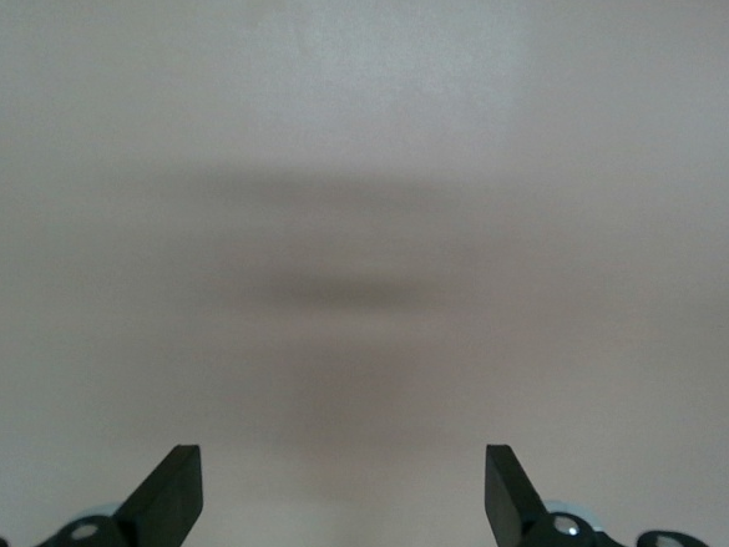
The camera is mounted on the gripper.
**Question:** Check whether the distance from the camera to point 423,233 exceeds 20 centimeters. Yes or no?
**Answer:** Yes

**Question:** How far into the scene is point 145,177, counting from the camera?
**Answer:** I'd say 45.8 centimeters.

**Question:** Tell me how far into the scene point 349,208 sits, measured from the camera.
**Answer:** Depth: 46.9 centimeters.

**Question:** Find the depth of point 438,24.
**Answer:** Close to 42.1 centimeters.

